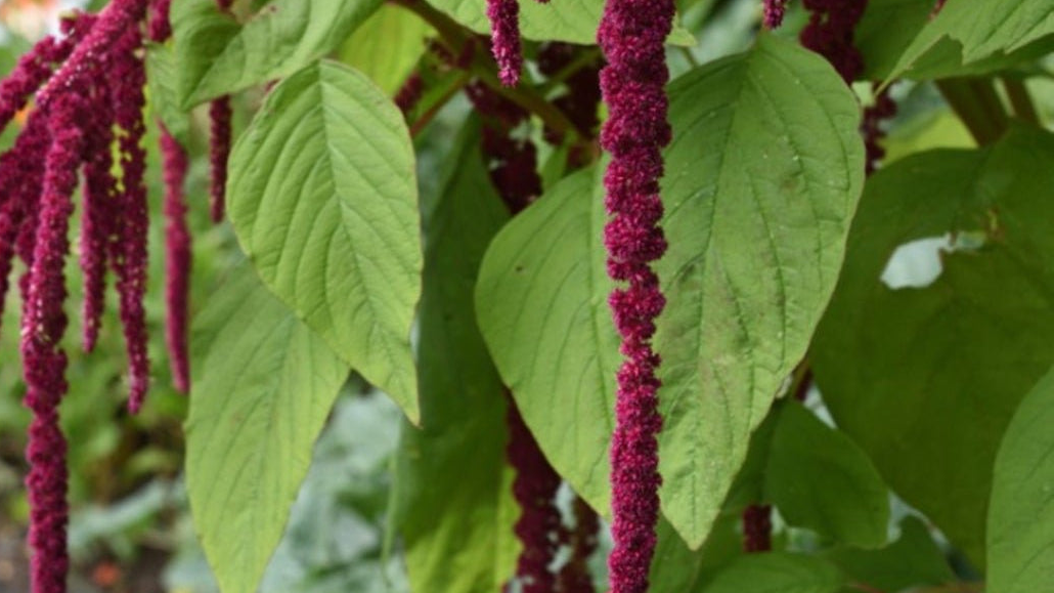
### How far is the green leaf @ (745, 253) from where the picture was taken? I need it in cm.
78.7 centimeters.

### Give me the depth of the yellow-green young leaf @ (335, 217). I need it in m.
Depth: 0.847 meters.

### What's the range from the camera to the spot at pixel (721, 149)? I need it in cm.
The spot at pixel (721, 149) sits about 81.5 centimeters away.

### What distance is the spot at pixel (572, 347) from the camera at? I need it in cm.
Looks like 83.7 centimeters.

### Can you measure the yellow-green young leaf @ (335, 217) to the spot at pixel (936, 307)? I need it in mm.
About 218 millimeters apart.

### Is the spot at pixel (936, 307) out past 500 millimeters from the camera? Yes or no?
yes

